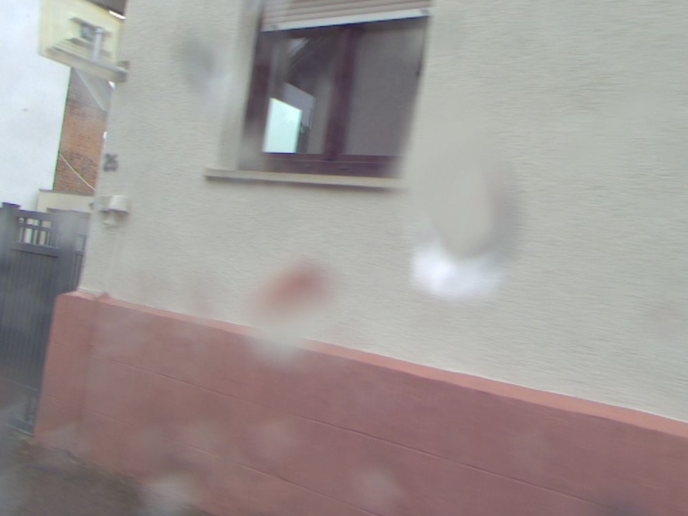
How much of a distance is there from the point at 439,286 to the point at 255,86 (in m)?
2.08

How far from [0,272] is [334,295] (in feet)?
11.0

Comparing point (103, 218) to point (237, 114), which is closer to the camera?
point (237, 114)

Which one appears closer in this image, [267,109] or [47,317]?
[267,109]

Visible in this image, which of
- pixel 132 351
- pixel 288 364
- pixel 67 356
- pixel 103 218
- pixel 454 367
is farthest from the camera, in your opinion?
pixel 103 218

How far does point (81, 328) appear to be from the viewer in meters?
5.22

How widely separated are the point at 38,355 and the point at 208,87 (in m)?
2.37

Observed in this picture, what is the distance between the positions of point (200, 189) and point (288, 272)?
3.16 feet

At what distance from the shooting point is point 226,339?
4.34 m

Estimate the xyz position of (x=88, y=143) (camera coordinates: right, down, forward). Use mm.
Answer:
(-6978, -3026, 20475)

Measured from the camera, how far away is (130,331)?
4901mm

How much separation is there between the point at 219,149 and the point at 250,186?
0.41 m

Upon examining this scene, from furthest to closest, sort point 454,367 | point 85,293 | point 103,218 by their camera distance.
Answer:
point 103,218 → point 85,293 → point 454,367

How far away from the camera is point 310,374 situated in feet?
12.8

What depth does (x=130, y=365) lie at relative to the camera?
4823 mm

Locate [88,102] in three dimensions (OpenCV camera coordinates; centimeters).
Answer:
(-693, -407, 2036)

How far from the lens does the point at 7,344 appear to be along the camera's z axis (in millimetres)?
5826

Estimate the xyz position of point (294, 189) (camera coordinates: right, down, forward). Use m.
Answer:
(-0.29, -0.39, 4.32)

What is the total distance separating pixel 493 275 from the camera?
3534 mm

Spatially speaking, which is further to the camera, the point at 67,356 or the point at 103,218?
the point at 103,218

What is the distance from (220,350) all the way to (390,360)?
1.15 m

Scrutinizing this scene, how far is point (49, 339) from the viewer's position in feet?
17.7

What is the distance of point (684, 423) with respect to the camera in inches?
113
